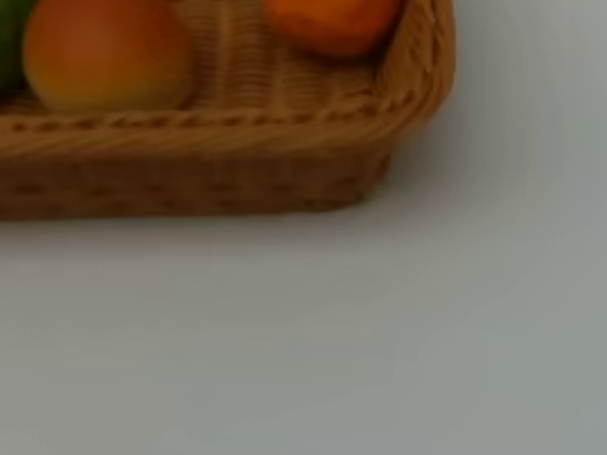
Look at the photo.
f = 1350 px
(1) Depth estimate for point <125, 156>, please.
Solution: 49.9 centimeters.
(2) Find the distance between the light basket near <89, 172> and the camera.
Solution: 52.5 centimeters.
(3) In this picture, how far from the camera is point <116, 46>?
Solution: 54.6 centimeters.
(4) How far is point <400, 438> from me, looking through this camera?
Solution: 46.5 centimeters.
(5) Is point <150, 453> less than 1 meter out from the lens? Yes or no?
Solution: Yes.
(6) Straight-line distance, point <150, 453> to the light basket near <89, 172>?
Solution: 11.5 centimeters.
